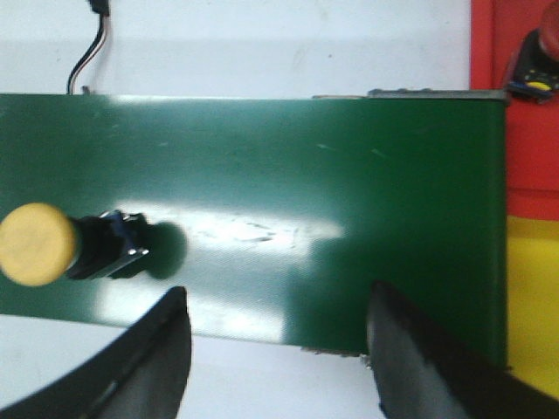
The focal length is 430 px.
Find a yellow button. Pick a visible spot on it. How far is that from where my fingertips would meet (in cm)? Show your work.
Where the fingertips would meet: at (288, 317), depth ~ 11.7 cm
Yellow button: at (37, 235), depth ~ 17.9 cm
Forward = object depth - fingertip depth = 17.9 - 11.7 = 6.2 cm
Right of the fingertips ~ -10.1 cm
Down from the fingertips ~ -1.7 cm
Straight-line distance = sqrt(forward**2 + right**2 + down**2) = sqrt(6.2**2 + (-10.1)**2 + (-1.7)**2) = 12.0 cm
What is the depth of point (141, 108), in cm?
27.2
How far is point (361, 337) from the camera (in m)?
0.239
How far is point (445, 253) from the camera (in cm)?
23.8
